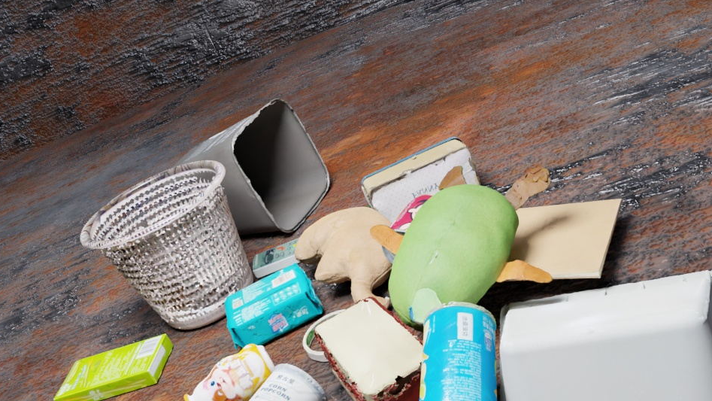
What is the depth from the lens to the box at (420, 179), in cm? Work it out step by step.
Edges: (368, 203), (471, 157)
Physical span across the line of sight ≈ 17.1 cm
Span in the image = sqrt((471 - 368)^2 + (203 - 157)^2) = 113 px
Focal length ≈ 690 px
Depth = focal length * physical span / span in the image = 690 * 17.1 / 113 = 104.4 cm
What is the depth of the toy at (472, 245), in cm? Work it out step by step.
Edges: (389, 278), (552, 278)
Physical span across the line of sight ≈ 18.6 cm
Span in the image = 552 - 389 = 163 px
Depth = focal length * physical span / span in the image = 690 * 18.6 / 163 = 78.7 cm
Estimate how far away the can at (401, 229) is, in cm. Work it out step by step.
Edges: (426, 194), (387, 259)
Physical span across the line of sight ≈ 9.9 cm
Span in the image = sqrt((426 - 387)^2 + (259 - 194)^2) = 76 px
Depth = focal length * physical span / span in the image = 690 * 9.9 / 76 = 89.9 cm
